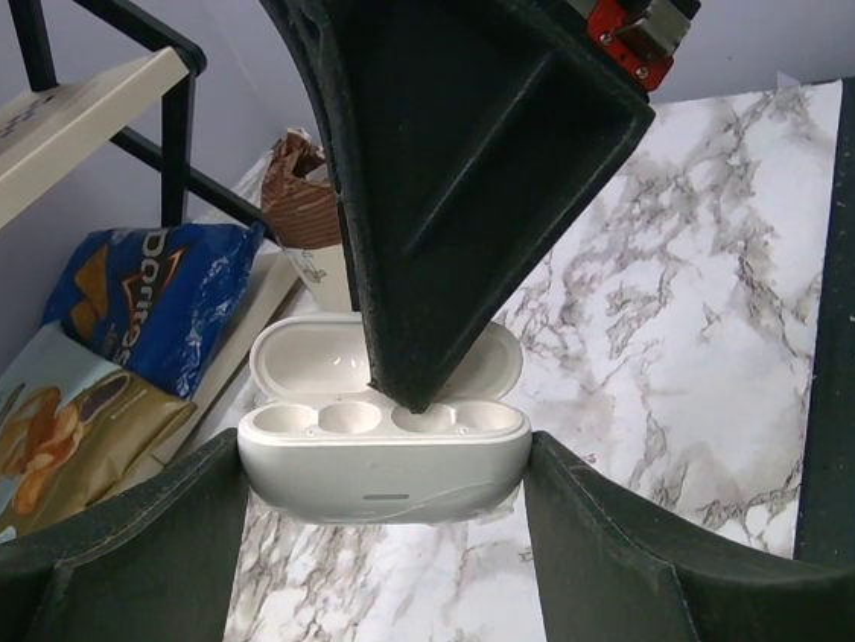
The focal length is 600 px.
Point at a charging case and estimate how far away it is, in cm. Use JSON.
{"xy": [333, 455], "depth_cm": 12.7}
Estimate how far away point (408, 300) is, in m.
0.13
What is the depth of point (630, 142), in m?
0.12
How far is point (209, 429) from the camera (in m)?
0.51
